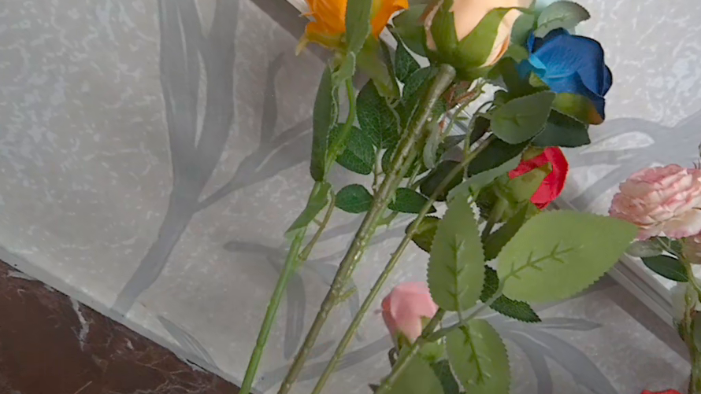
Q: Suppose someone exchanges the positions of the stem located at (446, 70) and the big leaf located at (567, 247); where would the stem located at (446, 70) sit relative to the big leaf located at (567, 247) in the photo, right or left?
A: right
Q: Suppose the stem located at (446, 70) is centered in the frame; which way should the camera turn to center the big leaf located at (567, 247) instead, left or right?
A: right
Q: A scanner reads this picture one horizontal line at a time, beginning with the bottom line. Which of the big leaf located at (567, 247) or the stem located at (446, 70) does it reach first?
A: the big leaf
